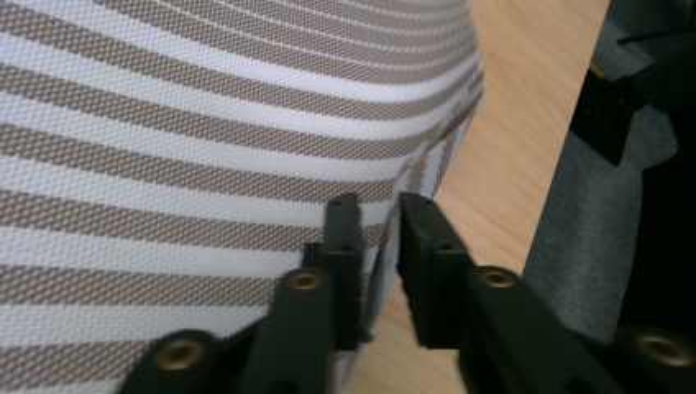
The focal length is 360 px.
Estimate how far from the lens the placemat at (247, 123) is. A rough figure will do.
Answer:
6 inches
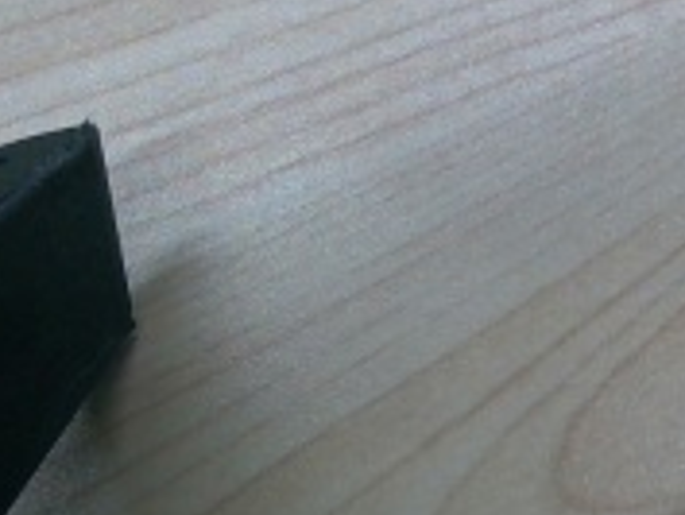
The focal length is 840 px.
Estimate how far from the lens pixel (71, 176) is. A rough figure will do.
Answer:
3 inches
